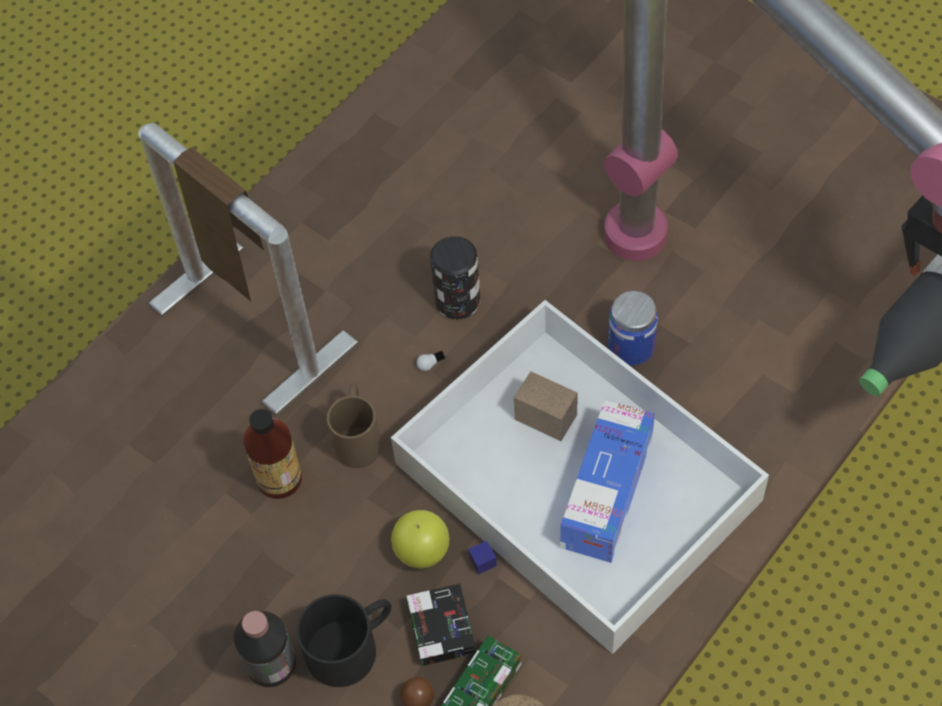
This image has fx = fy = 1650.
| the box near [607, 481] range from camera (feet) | 7 |
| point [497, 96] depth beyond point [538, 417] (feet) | 1 |
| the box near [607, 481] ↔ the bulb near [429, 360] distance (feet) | 1 |
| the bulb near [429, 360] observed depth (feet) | 8 |
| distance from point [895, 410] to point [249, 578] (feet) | 4 |
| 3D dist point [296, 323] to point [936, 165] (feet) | 3 |
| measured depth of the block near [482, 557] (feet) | 7 |
